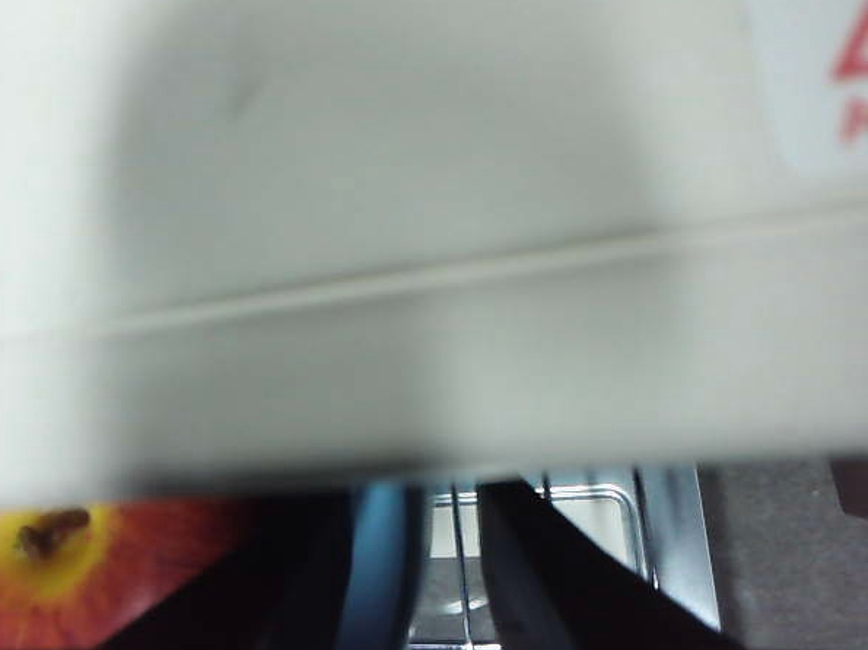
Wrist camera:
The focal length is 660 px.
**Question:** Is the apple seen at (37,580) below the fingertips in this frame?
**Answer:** yes

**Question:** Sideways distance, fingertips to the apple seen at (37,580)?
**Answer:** left by 6.3cm

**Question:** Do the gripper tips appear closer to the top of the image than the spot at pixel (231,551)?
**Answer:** yes

